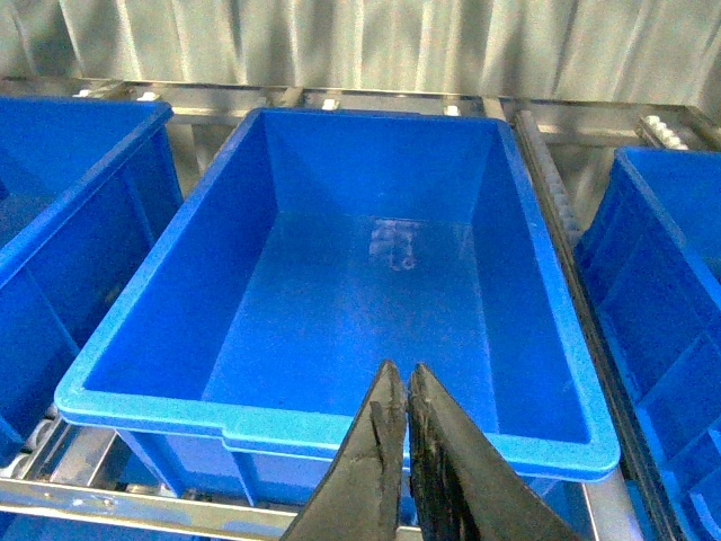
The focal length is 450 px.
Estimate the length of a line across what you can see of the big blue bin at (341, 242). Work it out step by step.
Actual span ≈ 37.5 cm
Edges: (103, 320), (565, 284)
Span in pixels = √((565 − 103)² + (320 − 284)²) = 463 px
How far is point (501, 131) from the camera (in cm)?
62.6
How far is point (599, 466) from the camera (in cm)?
25.3
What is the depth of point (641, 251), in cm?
46.0
